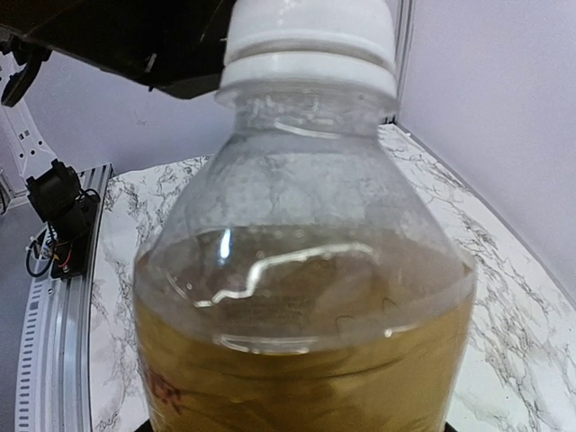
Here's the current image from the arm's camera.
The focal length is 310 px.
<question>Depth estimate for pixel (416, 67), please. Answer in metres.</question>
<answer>approx. 0.654 m</answer>
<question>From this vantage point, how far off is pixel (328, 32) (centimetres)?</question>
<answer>approx. 8.2 cm</answer>
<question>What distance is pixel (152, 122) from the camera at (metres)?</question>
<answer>approx. 0.620 m</answer>
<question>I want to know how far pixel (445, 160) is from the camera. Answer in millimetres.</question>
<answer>approx. 646 mm</answer>
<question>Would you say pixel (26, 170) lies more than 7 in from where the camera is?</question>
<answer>yep</answer>
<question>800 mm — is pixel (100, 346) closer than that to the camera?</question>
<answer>yep</answer>
